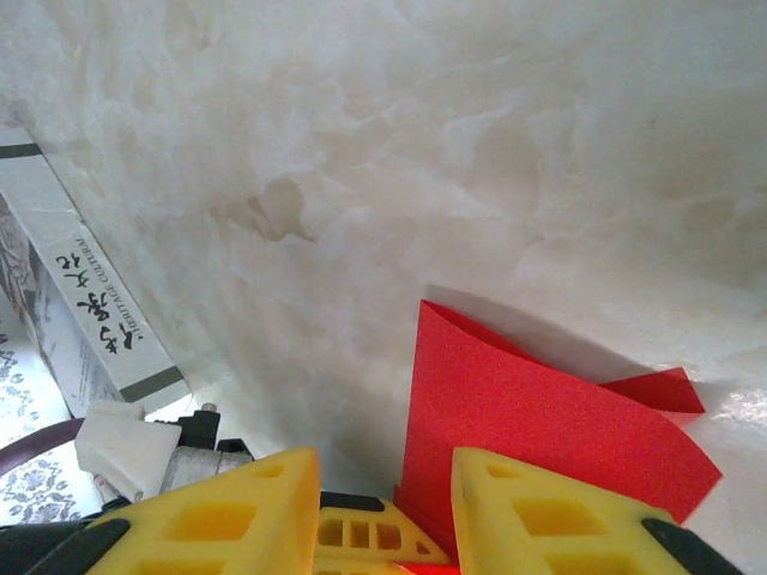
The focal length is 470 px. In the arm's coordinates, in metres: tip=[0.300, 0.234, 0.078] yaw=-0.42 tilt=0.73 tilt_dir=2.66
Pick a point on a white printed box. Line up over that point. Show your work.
White printed box: pixel (102, 352)
Going straight down, the gripper lands at: (538, 342)
Error right in the image ~ -0.279 m
Error up in the image ~ -0.095 m
Image right, in the arm's axes = (cos(yaw), sin(yaw)) = (cos(-0.42), sin(-0.42)) = (0.913, -0.408)
Image up, in the arm's axes = (-sin(yaw), cos(yaw)) = (0.408, 0.913)
Move = error right * image right + error up * image up = -0.279 * (0.913, -0.408) + (-0.095) * (0.408, 0.913) = (-0.293, 0.027) m
New position = tip + move = (0.300, 0.234) + (-0.293, 0.027) = (0.007, 0.261) m
Length of the move = sqrt((-0.293)**2 + 0.027**2) = 0.294 m
Lined up before moving (within 0.02 m)? 0.294 >= 0.02, so no
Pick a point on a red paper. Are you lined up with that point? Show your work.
Red paper: pixel (481, 394)
Going straight down, the gripper lands at: (538, 342)
Error right in the image ~ -0.013 m
Error up in the image ~ -0.022 m
Image right, in the arm's axes = (cos(yaw), sin(yaw)) = (cos(-0.42), sin(-0.42)) = (0.913, -0.408)
Image up, in the arm's axes = (-sin(yaw), cos(yaw)) = (0.408, 0.913)
Move = error right * image right + error up * image up = -0.013 * (0.913, -0.408) + (-0.022) * (0.408, 0.913) = (-0.021, -0.015) m
New position = tip + move = (0.300, 0.234) + (-0.021, -0.015) = (0.279, 0.219) m
Length of the move = sqrt((-0.021)**2 + (-0.015)**2) = 0.026 m
Lined up (within 0.02 m)? 0.026 >= 0.02, so no
